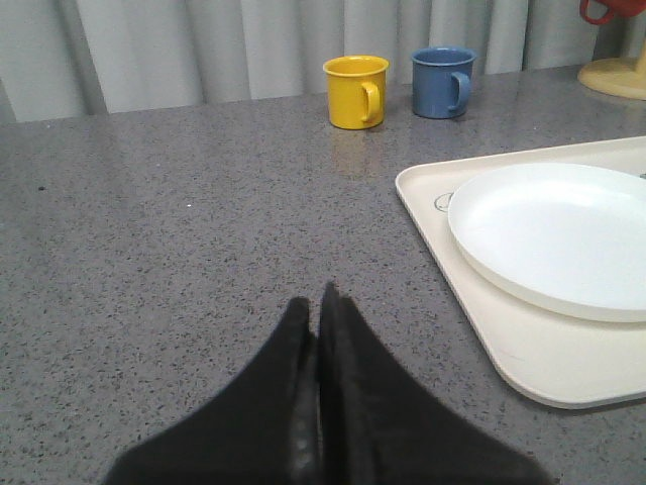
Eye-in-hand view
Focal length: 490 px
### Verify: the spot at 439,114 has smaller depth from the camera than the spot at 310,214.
nope

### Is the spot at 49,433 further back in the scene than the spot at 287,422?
yep

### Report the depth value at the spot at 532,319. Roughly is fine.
0.31m

